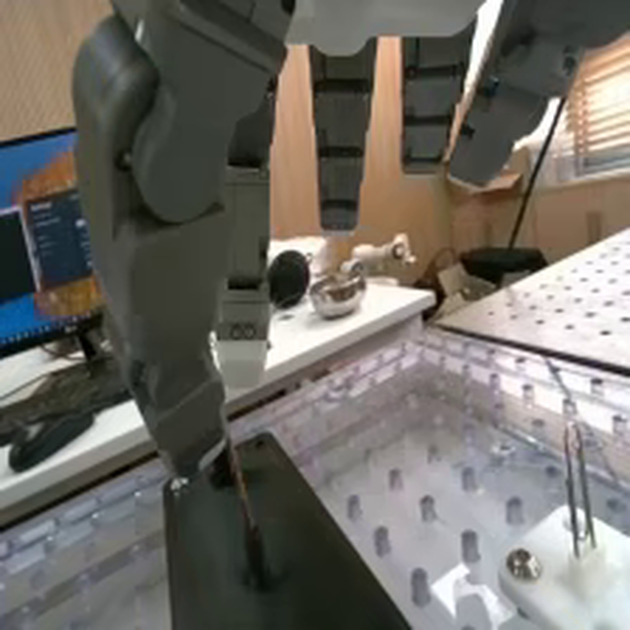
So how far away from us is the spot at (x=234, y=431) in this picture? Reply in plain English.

Estimated at 28.6 centimeters.

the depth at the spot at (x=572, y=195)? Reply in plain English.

245.9 centimeters from the camera.

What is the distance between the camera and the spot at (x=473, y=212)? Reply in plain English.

Approximately 310.4 centimeters.

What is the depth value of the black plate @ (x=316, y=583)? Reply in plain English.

Maybe 14.1 centimeters.

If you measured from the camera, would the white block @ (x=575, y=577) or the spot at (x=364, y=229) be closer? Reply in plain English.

That's the white block @ (x=575, y=577).

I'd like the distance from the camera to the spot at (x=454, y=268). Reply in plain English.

Roughly 271.2 centimeters from the viewpoint.

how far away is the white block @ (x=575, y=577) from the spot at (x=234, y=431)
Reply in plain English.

~22.0 centimeters

